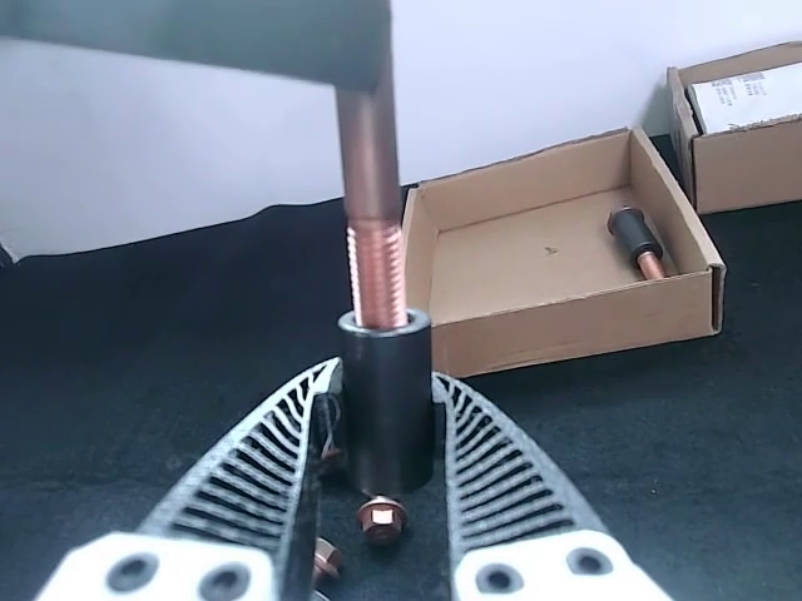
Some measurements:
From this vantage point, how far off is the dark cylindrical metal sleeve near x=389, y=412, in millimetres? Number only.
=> 120
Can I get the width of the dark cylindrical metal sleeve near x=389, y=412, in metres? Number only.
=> 0.019
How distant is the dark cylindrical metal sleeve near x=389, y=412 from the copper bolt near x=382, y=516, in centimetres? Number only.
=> 13.3
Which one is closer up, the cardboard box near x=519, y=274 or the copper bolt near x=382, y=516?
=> copper bolt
